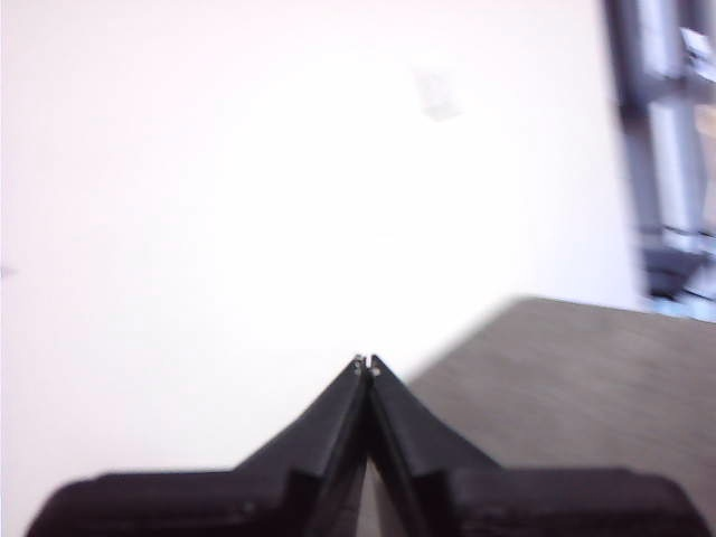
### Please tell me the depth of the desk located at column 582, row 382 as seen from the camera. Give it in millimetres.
870 millimetres.

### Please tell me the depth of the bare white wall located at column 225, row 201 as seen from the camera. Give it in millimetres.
776 millimetres.

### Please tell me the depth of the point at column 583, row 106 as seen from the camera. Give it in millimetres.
1347 millimetres.

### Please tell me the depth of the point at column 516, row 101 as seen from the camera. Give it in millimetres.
1176 millimetres.

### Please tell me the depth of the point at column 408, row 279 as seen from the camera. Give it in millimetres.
1022 millimetres.

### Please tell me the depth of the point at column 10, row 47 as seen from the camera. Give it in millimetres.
596 millimetres.

